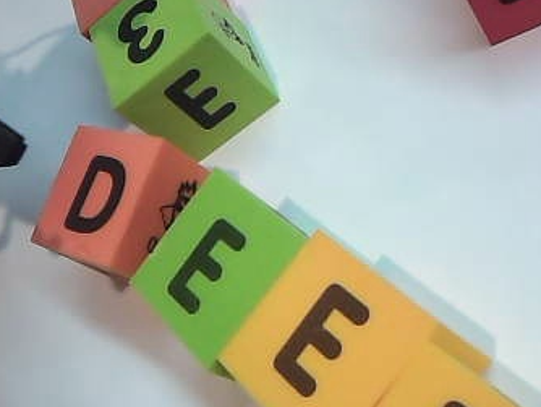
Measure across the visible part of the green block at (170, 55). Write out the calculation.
Real span ≈ 7.1 cm
Edges: (122, 0), (237, 132)
Apparent span = √((237 − 122)² + (132 − 0)²) = 175 px
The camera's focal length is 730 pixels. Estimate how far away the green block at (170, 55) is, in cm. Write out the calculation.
Distance = focal length × real span ÷ apparent span = 730 × 7.1 ÷ 175 = 29.6 cm
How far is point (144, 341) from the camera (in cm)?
30.9
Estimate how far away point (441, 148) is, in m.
0.263
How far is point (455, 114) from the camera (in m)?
0.264
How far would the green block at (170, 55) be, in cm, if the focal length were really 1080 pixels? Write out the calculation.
Distance = focal length × real span ÷ apparent span = 1080 × 7.1 ÷ 175 = 43.8 cm
